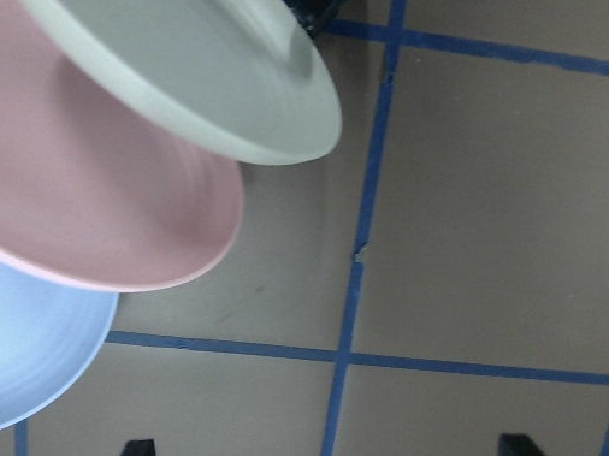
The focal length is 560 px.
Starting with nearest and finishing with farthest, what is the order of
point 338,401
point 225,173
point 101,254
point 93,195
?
point 101,254 < point 93,195 < point 225,173 < point 338,401

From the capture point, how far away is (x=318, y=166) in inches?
15.62

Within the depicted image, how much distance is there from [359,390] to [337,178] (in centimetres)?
17.3

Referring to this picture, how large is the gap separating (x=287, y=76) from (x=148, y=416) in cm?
28.0

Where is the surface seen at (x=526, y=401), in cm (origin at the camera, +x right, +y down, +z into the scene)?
(18.4, 14.4, 46.6)

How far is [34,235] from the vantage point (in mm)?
237

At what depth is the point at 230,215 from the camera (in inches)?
12.20

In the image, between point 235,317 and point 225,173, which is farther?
point 235,317

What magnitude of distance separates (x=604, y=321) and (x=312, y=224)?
252 millimetres

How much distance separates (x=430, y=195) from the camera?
412 mm

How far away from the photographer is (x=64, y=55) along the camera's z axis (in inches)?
11.46

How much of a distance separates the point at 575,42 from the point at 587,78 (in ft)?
0.088

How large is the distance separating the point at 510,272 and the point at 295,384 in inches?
7.40

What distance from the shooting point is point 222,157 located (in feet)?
1.083

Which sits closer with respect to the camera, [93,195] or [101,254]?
[101,254]

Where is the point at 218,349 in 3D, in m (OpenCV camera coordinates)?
(-0.066, 0.093, 0.421)

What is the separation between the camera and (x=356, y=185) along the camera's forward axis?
1.324 ft

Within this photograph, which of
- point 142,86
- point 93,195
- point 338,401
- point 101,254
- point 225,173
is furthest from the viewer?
point 338,401

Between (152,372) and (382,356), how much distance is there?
7.06 inches

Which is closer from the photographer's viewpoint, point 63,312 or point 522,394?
point 63,312

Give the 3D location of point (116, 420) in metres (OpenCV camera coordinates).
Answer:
(-0.147, 0.151, 0.425)

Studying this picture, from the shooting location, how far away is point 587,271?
0.443m

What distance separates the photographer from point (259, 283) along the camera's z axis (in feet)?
1.354
